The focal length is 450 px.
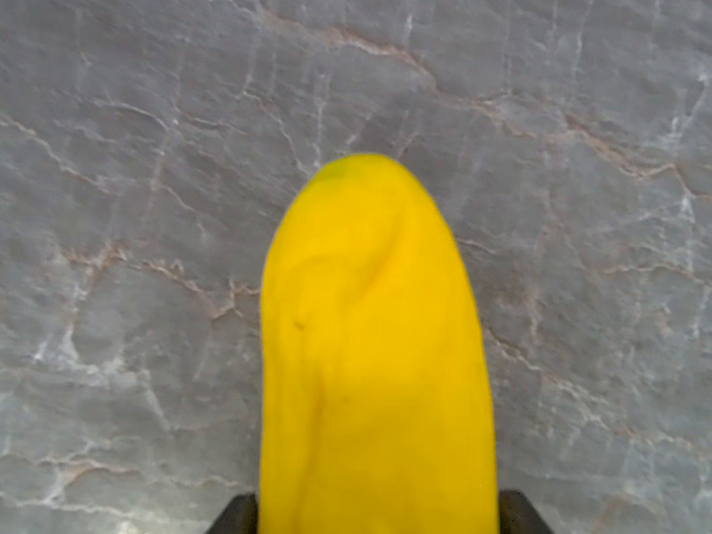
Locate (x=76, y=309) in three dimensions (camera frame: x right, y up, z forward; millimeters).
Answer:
(-67, -10, 111)

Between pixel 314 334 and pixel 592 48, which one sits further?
pixel 592 48

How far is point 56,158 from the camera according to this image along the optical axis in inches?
4.35

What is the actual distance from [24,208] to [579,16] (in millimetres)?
145

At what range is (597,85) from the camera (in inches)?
4.52

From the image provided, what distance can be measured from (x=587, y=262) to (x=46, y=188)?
0.445 ft

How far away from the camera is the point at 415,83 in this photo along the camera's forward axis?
0.371 ft

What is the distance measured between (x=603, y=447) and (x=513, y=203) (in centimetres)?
6.3

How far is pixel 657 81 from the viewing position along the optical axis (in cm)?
11.5

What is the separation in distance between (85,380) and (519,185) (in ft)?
0.382

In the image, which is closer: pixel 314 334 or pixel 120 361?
pixel 314 334

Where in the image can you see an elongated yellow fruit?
(379, 391)

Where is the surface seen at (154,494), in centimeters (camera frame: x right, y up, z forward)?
(-4.9, -5.2, 11.1)

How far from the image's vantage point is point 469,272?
11.3 centimetres

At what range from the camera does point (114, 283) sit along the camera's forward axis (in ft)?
0.364

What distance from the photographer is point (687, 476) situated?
0.380ft

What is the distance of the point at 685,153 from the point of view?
0.116 m

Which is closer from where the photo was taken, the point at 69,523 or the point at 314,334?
the point at 314,334
